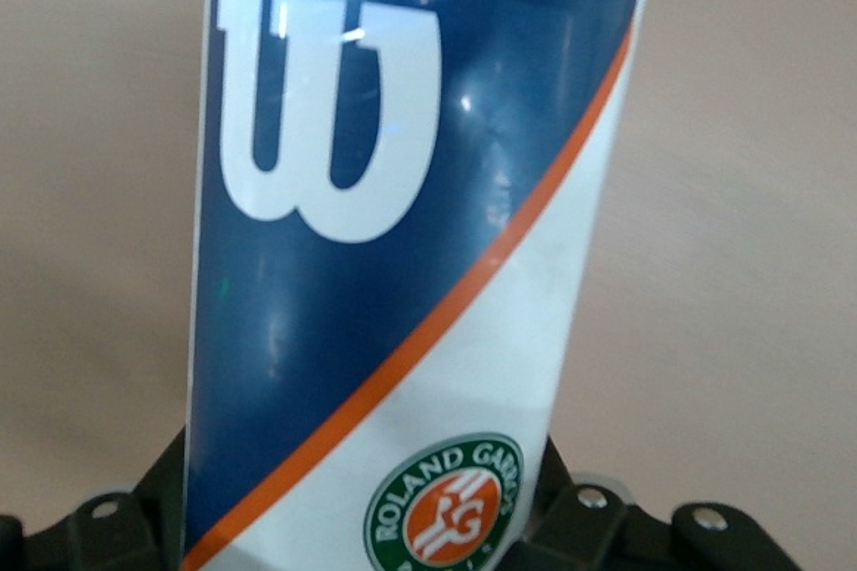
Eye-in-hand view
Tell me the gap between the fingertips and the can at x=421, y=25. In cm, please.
Approx. 12.2 centimeters.
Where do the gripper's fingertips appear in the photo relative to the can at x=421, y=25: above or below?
Below.
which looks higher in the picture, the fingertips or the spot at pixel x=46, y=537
The fingertips.
